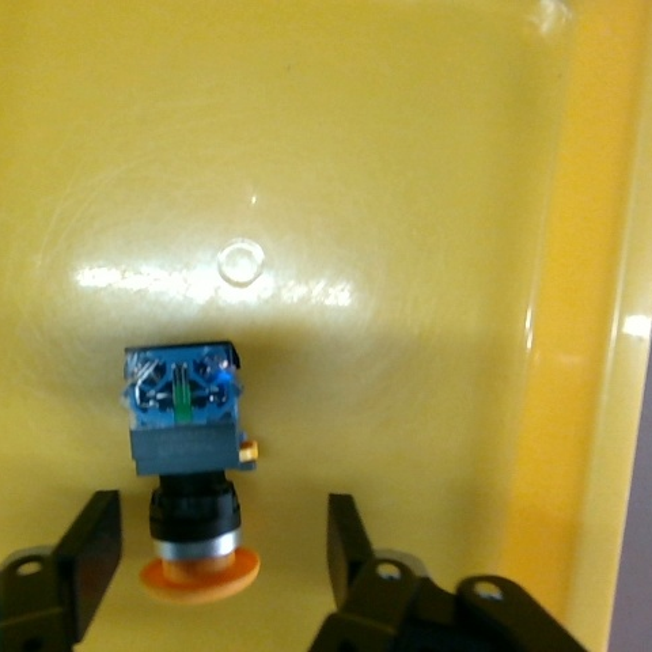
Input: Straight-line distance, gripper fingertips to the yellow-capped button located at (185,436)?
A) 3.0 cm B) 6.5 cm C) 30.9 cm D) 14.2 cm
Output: A
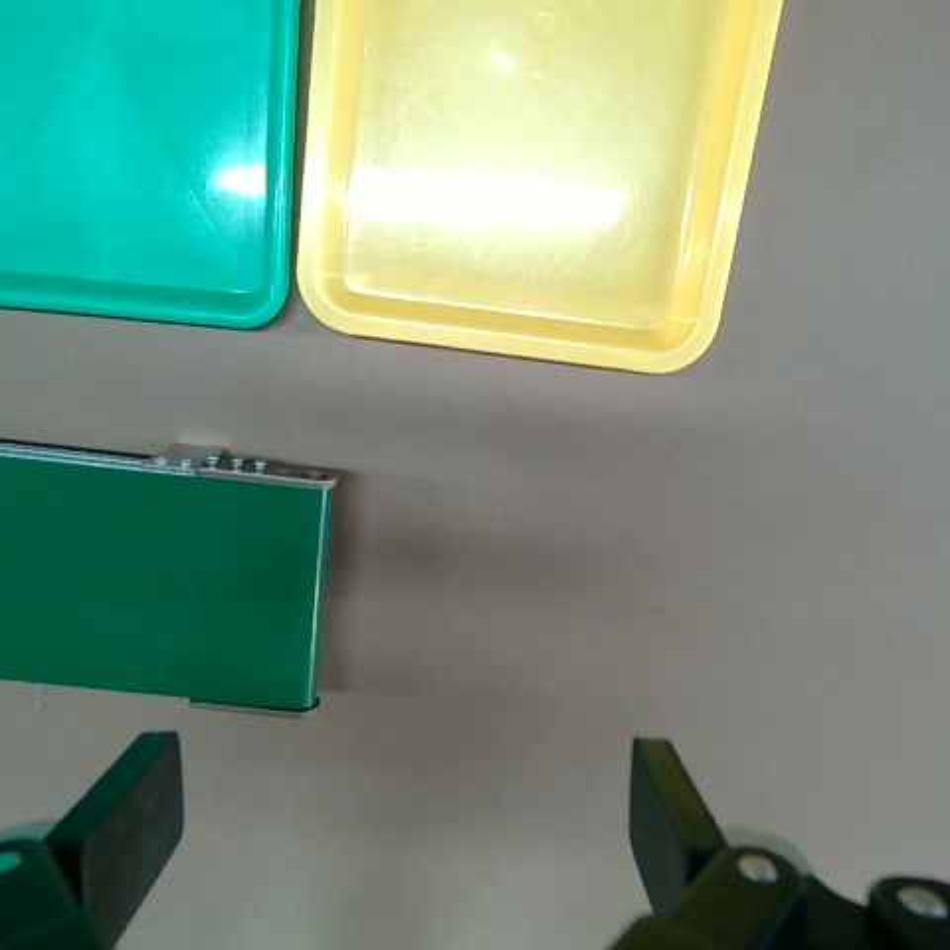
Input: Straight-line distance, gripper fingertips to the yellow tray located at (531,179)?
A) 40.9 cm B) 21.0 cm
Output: A
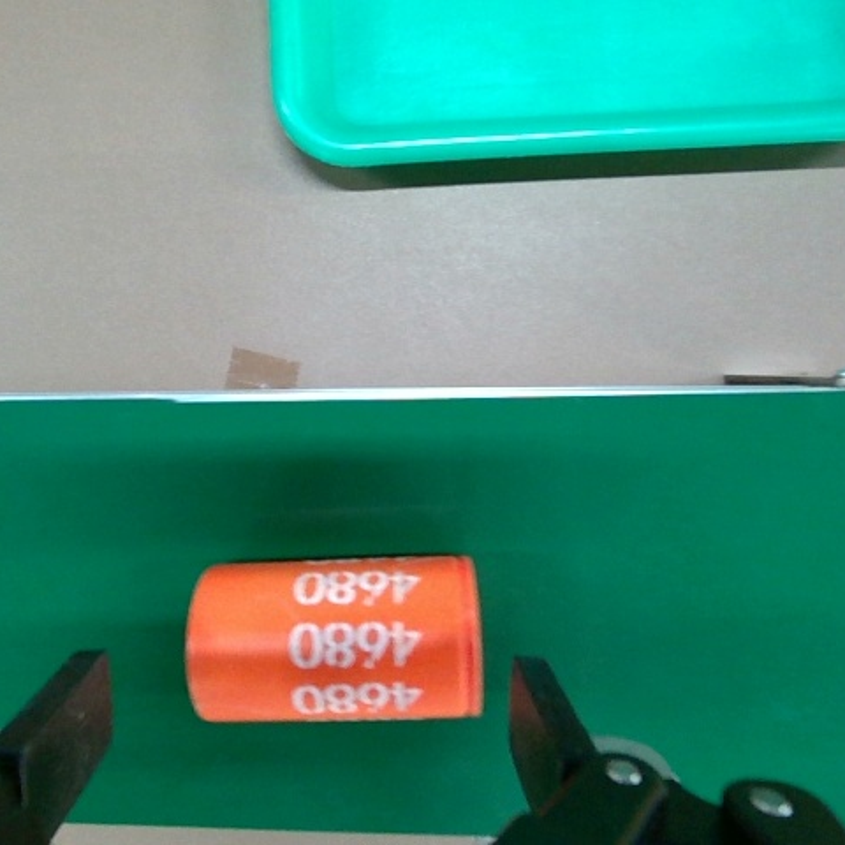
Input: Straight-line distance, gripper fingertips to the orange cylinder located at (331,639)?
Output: 1.4 cm.
